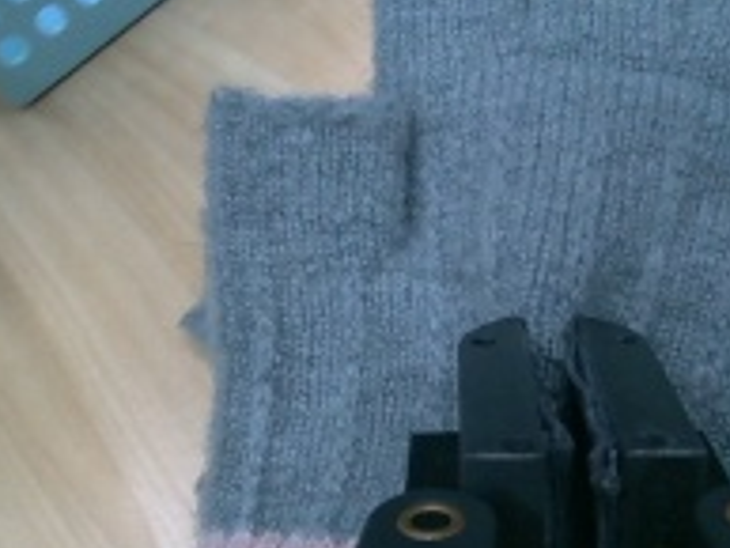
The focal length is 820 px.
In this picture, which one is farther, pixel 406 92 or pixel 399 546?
pixel 406 92

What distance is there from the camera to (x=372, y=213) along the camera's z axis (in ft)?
0.446

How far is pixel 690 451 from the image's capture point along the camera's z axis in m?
0.073

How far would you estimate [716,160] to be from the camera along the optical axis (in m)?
0.120

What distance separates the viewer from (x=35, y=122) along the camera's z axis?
11.42 inches

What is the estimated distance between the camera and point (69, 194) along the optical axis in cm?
27.5

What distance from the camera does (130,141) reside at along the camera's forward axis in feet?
0.911

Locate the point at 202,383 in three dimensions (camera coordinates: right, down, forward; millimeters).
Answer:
(-45, 31, 238)

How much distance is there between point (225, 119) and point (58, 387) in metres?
0.144

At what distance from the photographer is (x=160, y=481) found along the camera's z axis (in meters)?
0.229

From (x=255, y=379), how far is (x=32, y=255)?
6.02 inches

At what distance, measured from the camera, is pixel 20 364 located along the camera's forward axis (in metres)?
0.255

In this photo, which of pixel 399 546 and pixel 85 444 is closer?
pixel 399 546

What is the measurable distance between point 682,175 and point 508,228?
0.091ft

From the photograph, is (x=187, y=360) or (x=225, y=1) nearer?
(x=187, y=360)

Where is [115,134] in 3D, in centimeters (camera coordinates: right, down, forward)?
(-7.9, -4.4, 28.0)

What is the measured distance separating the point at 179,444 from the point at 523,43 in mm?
153

